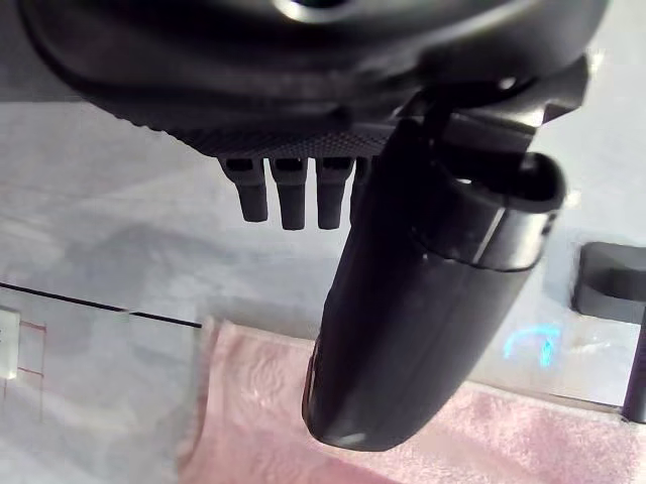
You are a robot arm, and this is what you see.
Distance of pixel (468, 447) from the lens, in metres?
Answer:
Its depth is about 0.237 m.
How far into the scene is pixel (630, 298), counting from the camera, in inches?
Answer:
It's about 9.9 in away.
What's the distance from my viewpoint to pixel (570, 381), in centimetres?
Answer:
Its depth is about 27.4 cm.
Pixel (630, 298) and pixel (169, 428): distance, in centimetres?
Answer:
Roughly 48.3 cm in a straight line.
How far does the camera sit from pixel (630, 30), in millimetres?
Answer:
About 266 mm from the camera.
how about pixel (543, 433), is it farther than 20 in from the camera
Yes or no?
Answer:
no
